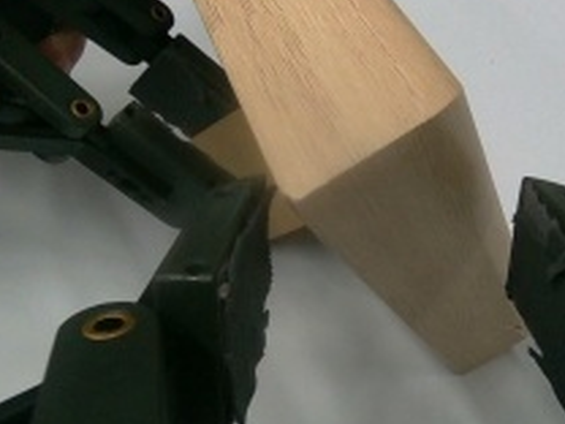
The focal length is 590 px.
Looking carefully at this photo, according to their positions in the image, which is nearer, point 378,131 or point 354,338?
point 378,131

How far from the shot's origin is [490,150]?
8.90 inches

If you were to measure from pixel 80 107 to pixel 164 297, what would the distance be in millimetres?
83

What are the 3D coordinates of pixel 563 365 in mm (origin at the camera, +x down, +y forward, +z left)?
(21, 78, -39)

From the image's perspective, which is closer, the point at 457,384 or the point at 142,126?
the point at 142,126

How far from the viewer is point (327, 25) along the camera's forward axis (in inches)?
2.98

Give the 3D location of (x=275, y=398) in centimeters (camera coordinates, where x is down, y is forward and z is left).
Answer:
(5.5, 17.6, 0.2)

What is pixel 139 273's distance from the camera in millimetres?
206

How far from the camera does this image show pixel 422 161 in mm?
74

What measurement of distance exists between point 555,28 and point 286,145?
23.9 cm

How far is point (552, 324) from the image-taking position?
0.08 metres

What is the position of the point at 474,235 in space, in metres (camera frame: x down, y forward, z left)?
(0.004, 0.089, -0.030)

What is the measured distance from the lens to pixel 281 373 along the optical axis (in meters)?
0.18

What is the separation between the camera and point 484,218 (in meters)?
0.09

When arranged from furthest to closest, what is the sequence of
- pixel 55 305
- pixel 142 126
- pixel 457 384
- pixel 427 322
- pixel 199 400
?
pixel 55 305, pixel 457 384, pixel 142 126, pixel 427 322, pixel 199 400

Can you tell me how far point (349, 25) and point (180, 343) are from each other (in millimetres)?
45

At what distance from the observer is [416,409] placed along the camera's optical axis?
170 mm

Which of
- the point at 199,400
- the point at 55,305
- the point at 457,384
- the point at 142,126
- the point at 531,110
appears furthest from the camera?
the point at 531,110

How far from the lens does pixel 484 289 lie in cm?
11.6

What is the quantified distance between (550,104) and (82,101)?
18.8cm

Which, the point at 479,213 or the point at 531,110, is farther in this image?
the point at 531,110

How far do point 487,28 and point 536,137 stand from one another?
72 mm
